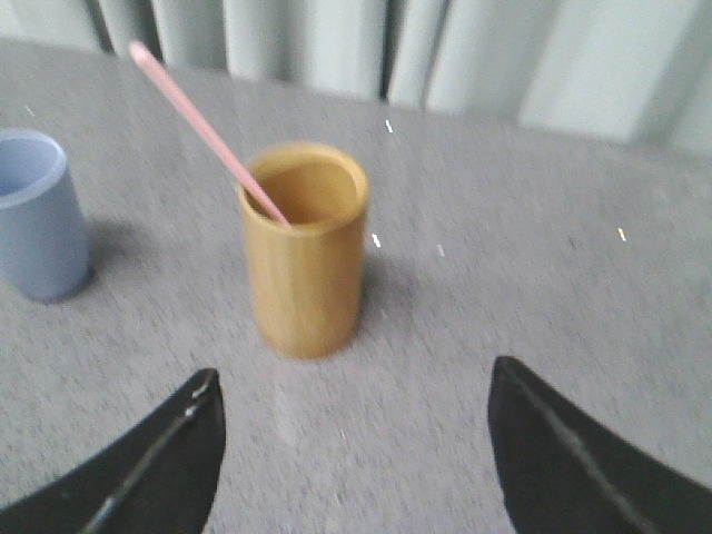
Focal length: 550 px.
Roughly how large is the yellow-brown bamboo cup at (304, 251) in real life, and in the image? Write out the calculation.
Actual size ≈ 14.8 cm
Opposite edges: (304, 144), (304, 357)
Apparent size = 357 − 144 = 213 px
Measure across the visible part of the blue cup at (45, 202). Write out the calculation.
Actual size ≈ 12.2 cm
Opposite edges: (45, 136), (45, 302)
Apparent size = 302 − 136 = 166 px
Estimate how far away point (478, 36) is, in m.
0.581
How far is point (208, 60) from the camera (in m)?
0.697
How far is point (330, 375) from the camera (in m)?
0.389
